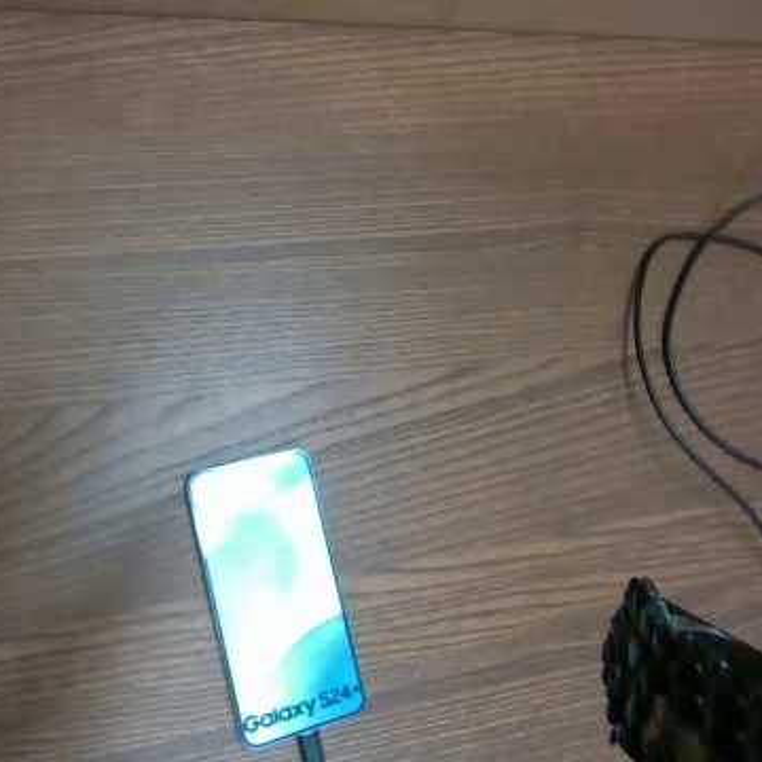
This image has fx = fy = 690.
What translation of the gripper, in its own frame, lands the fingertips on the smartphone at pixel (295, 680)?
0.002 metres right, 0.255 metres down and 0.208 metres forward.
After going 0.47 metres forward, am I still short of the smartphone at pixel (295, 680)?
No.
